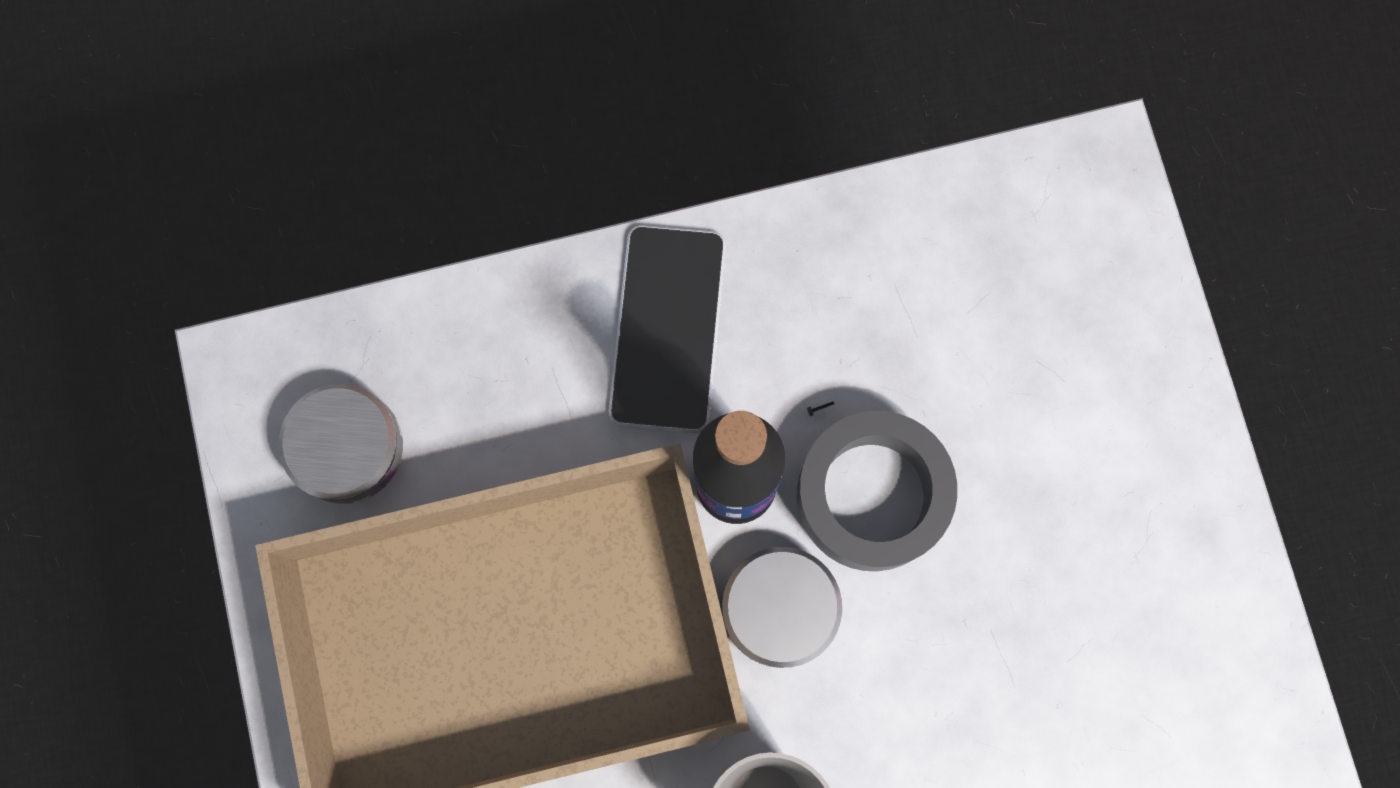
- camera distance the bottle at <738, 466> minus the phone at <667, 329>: -9 inches
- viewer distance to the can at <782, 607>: 41 inches
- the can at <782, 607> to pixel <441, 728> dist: 10 inches
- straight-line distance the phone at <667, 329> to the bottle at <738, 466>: 9 inches
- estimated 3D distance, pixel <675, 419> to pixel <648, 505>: 3 inches
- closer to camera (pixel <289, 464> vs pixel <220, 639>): pixel <289, 464>
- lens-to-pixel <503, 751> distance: 41 inches
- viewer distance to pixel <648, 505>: 43 inches
